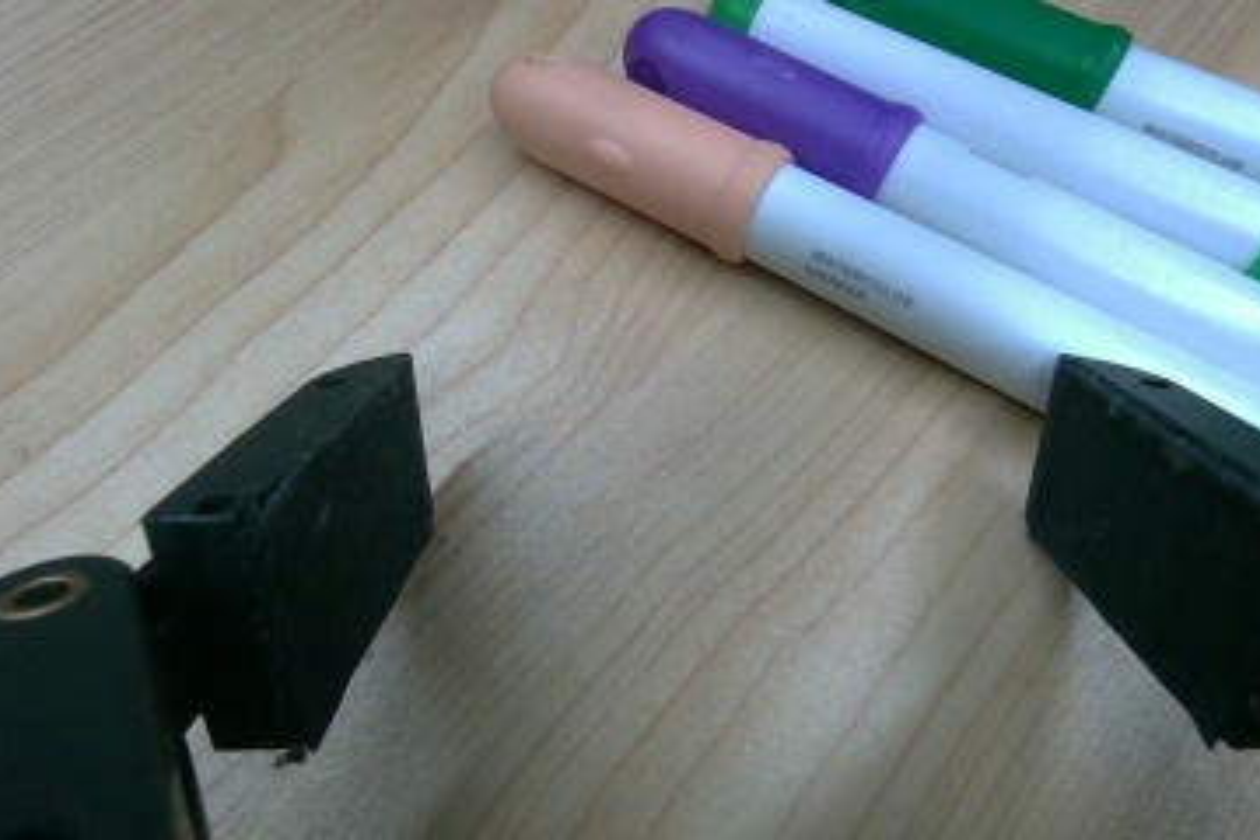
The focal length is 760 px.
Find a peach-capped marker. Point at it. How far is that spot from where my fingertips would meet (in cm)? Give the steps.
Where the fingertips would meet: at (743, 433), depth ≈ 11.2 cm
Peach-capped marker: at (708, 180), depth ≈ 10.5 cm
Forward = object depth - fingertip depth = 10.5 - 11.2 = -0.7 cm
Right of the fingertips ≈ -0.5 cm
Down from the fingertips ≈ -3.5 cm
Distance = √(forward² + right² + down²) = √((-0.7)² + (-0.5)² + (-3.5)²) = 3.6 cm
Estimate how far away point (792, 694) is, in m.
0.092
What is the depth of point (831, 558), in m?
0.099
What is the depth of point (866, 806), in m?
0.087
